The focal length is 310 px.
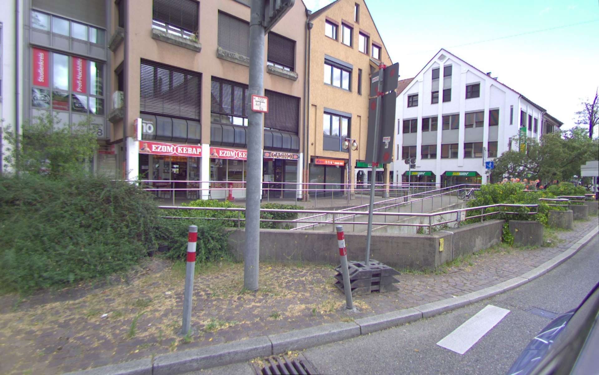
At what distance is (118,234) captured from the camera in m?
4.58

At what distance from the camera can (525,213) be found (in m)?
7.60

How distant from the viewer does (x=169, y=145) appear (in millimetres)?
14404

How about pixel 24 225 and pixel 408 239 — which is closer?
pixel 24 225

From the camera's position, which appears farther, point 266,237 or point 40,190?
point 266,237

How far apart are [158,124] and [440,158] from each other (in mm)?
33546

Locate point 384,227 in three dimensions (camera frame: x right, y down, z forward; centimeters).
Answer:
(449, 211, 1557)

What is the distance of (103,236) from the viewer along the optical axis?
4.47m

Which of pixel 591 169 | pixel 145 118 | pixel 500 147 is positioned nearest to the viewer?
pixel 145 118

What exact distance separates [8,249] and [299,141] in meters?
16.5

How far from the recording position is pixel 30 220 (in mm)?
4298

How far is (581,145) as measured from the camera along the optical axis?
80.6 feet

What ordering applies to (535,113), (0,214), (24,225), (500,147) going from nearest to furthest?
(24,225) < (0,214) < (500,147) < (535,113)

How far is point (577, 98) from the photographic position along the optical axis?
4543 cm

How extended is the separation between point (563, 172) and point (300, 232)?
26607mm

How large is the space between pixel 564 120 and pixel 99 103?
58.8 m

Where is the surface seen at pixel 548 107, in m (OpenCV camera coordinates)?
(31.49, -9.09, 38.50)

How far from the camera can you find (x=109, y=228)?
4.46 metres

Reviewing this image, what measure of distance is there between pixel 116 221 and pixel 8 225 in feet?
4.49

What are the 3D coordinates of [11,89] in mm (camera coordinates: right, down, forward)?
(-11593, -3707, 12645)

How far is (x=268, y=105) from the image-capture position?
4150 millimetres

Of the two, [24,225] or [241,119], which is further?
[241,119]

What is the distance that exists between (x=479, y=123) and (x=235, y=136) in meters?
31.3
